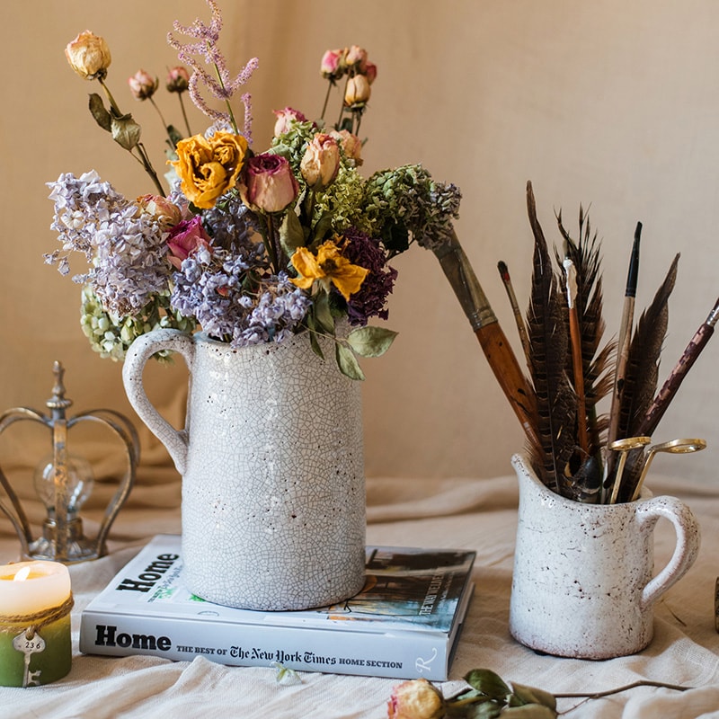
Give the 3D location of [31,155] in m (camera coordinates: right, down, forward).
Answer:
(-0.43, -0.27, 1.34)

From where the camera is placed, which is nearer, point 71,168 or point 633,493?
point 633,493

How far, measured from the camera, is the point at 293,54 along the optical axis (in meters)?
1.50

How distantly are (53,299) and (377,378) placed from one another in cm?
49

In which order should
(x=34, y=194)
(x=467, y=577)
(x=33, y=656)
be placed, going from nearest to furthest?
(x=33, y=656)
(x=467, y=577)
(x=34, y=194)

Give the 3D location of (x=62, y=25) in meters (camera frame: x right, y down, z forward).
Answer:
(-0.39, -0.44, 1.33)

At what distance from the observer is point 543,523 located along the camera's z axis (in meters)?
0.88

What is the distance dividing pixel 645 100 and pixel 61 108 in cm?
79

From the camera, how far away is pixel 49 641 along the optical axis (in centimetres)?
83

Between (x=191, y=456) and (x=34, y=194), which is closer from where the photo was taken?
(x=191, y=456)

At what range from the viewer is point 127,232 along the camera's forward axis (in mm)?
803

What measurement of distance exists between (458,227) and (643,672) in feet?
2.57

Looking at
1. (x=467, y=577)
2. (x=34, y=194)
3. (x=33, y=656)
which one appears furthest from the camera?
(x=34, y=194)

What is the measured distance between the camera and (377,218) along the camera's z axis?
2.85ft

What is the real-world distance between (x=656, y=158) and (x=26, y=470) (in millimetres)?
958

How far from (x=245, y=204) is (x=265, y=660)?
15.3 inches

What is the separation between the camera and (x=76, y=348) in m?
1.43

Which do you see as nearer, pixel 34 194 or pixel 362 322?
pixel 362 322

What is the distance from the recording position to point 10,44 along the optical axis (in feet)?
4.24

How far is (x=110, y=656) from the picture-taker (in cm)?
90

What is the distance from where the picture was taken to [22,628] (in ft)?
2.68

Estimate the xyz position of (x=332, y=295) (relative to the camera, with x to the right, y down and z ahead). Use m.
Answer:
(-0.02, -0.05, 0.85)

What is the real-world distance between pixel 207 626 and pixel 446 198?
1.39 feet
